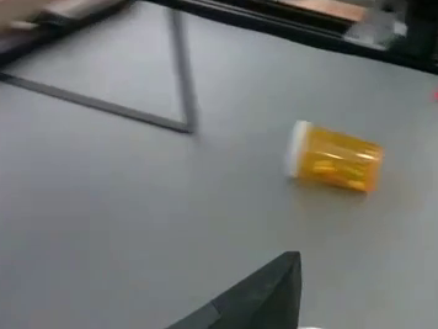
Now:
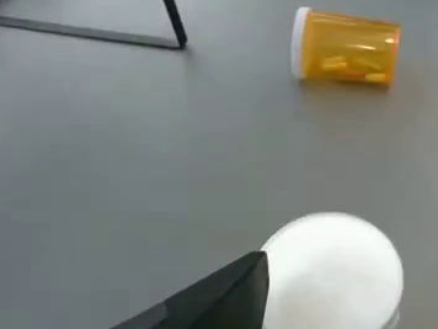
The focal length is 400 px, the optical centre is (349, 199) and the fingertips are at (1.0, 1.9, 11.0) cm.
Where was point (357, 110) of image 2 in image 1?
[338, 210]
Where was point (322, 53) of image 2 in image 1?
[314, 158]
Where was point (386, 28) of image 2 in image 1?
[372, 148]
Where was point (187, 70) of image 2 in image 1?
[192, 153]
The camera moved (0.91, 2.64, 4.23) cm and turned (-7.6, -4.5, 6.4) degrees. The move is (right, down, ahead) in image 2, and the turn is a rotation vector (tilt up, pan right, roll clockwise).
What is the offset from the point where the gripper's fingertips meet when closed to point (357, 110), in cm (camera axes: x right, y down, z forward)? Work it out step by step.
In image 1: (338, 210)
Lens distortion: small
Without the rotation = (338, 210) rotated by (7.6, 4.5, -6.4) degrees = (368, 156)
Shift in y = 156 - 110 = 46 px
Pixels from centre = 156 - 199 = -43 px
Depth = (focal length * move down - pixels from centre * move ahead) / shift = (400 * 2.64 - (-43) * 4.23) / 46 = (1056 - (-181.89)) / 46 = 1237.89 / 46 = 26.9 cm
Right of the camera = (x - centre x) * depth / focal length = (357 - 349) * 26.9 / 400 = 0.5 cm
Down from the camera = (y - centre y) * depth / focal length = (110 - 199) * 26.9 / 400 = -6.0 cm
Offset = (right, down, depth) - fingertips = (0.5, -6.0, 26.9) - (1.0, 1.9, 11.0) = (-0.5, -7.9, 15.9) cm
Between the fingers? no
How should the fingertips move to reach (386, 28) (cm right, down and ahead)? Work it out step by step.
In image 1: (372, 148)
Lens distortion: small
Without the rotation = (372, 148) rotated by (7.6, 4.5, -6.4) degrees = (396, 88)
Shift in y = 88 - 28 = 60 px
Pixels from centre = 88 - 199 = -111 px
Depth = (focal length * move down - pixels from centre * move ahead) / shift = (400 * 2.64 - (-111) * 4.23) / 60 = (1056 - (-469.53)) / 60 = 1525.53 / 60 = 25.4 cm
Right of the camera = (x - centre x) * depth / focal length = (386 - 349) * 25.4 / 400 = 2.3 cm
Down from the camera = (y - centre y) * depth / focal length = (28 - 199) * 25.4 / 400 = -10.9 cm
Offset = (right, down, depth) - fingertips = (2.3, -10.9, 25.4) - (1.0, 1.9, 11.0) = (1.3, -12.8, 14.4) cm
Between the fingers? no
